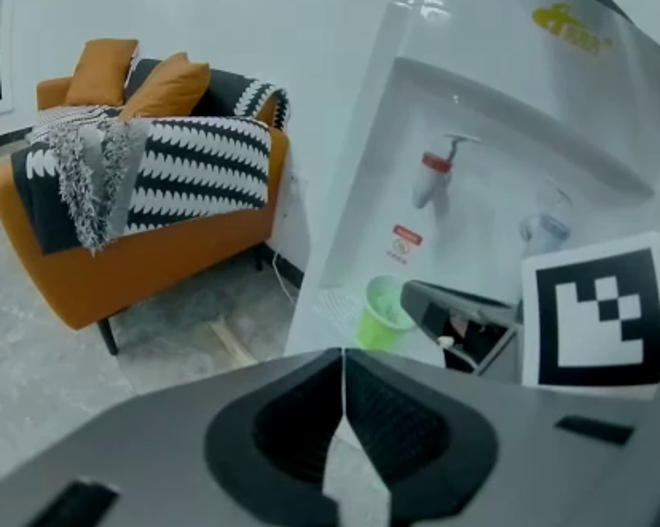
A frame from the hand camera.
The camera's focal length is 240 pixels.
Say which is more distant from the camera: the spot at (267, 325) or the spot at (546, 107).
The spot at (267, 325), it's more distant.
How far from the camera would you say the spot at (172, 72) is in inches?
Close to 17.2 inches.
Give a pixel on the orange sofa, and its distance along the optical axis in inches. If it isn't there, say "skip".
(139, 247), 16.6 inches
